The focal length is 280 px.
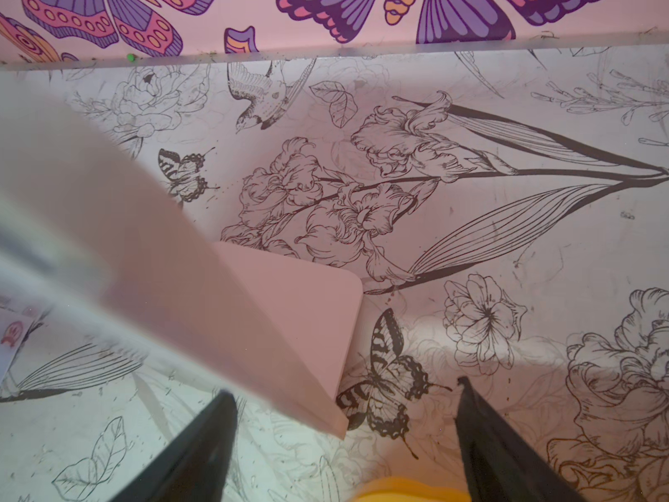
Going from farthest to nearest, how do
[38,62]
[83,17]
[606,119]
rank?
[38,62] → [83,17] → [606,119]

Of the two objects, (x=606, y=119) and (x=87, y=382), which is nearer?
(x=606, y=119)

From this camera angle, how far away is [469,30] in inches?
11.44

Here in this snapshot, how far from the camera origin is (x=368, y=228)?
0.239 metres

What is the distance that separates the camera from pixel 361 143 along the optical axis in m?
0.267

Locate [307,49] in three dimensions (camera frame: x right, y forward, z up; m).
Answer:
(-0.031, 0.331, 0.222)

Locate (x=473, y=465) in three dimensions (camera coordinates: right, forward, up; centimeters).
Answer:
(4.2, 8.5, -6.0)

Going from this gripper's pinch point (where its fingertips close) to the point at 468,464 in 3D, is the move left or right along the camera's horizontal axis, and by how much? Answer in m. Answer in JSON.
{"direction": "right", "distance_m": 0.038}

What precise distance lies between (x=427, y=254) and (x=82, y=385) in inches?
12.16

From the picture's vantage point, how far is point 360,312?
0.219 metres

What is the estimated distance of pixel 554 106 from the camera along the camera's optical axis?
238mm

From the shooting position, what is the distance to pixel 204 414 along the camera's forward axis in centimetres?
8.3

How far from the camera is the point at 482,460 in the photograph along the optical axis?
0.080m

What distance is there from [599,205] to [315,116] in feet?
0.836

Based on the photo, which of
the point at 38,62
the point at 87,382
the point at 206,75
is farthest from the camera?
the point at 38,62

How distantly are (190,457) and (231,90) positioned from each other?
34.6 centimetres

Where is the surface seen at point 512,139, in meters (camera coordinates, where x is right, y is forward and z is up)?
(0.154, 0.237, 0.090)

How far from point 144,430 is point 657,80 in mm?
496

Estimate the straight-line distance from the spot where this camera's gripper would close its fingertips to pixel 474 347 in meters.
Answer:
0.138

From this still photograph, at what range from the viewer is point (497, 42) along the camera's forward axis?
28.4cm

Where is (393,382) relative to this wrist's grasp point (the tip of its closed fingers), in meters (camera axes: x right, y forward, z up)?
(0.038, 0.104, -0.038)

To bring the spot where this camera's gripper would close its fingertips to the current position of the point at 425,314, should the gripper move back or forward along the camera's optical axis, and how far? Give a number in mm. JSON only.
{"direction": "forward", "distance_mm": 113}

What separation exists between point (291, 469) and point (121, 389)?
0.157 m

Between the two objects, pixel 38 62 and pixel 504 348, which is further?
pixel 38 62

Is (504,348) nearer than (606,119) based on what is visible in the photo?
Yes

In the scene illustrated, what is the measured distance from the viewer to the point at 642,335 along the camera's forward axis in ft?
0.581

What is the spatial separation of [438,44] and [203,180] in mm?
285
